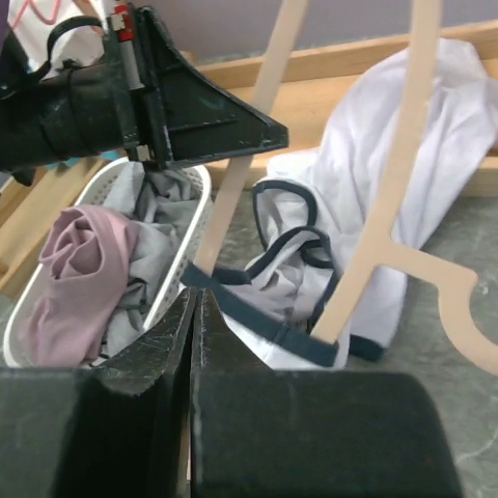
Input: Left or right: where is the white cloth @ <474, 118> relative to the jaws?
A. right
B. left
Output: A. right
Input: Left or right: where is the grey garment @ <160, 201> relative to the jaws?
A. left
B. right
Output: A. left
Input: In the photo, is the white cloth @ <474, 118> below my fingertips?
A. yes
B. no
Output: B. no
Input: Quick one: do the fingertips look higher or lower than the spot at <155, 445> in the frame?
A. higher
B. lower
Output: A. higher
